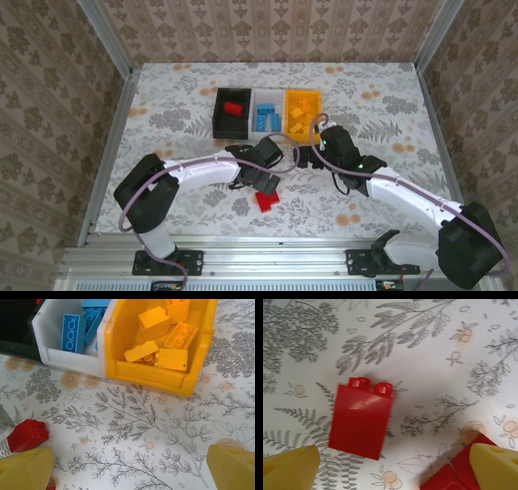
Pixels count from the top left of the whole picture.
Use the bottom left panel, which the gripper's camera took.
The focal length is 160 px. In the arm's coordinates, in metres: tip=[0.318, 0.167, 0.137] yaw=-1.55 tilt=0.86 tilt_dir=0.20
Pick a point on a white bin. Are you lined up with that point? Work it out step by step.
White bin: at (72, 358)
Going straight down, the gripper lands at: (148, 457)
Offset right in the image ~ -0.102 m
Offset up in the image ~ 0.139 m
Image right, in the arm's axes = (cos(yaw), sin(yaw)) = (cos(-1.55), sin(-1.55)) = (0.021, -1.000)
Image up, in the arm's axes = (-sin(yaw), cos(yaw)) = (1.000, 0.021)
Move = offset right * image right + offset up * image up = -0.102 * (0.021, -1.000) + 0.139 * (1.000, 0.021) = (0.137, 0.105) m
New position = tip + move = (0.318, 0.167) + (0.137, 0.105) = (0.455, 0.272) m
Length of the move = sqrt(0.137**2 + 0.105**2) = 0.173 m
Lined up (within 0.02 m)? 0.173 >= 0.02, so no
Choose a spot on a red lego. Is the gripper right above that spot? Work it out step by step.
Red lego: at (27, 434)
Going straight down, the gripper lands at: (148, 457)
Offset right in the image ~ -0.164 m
Offset up in the image ~ 0.031 m
Image right, in the arm's axes = (cos(yaw), sin(yaw)) = (cos(-1.55), sin(-1.55)) = (0.021, -1.000)
Image up, in the arm's axes = (-sin(yaw), cos(yaw)) = (1.000, 0.021)
Move = offset right * image right + offset up * image up = -0.164 * (0.021, -1.000) + 0.031 * (1.000, 0.021) = (0.028, 0.165) m
New position = tip + move = (0.318, 0.167) + (0.028, 0.165) = (0.346, 0.332) m
Length of the move = sqrt(0.028**2 + 0.165**2) = 0.167 m
Lined up (within 0.02 m)? 0.167 >= 0.02, so no
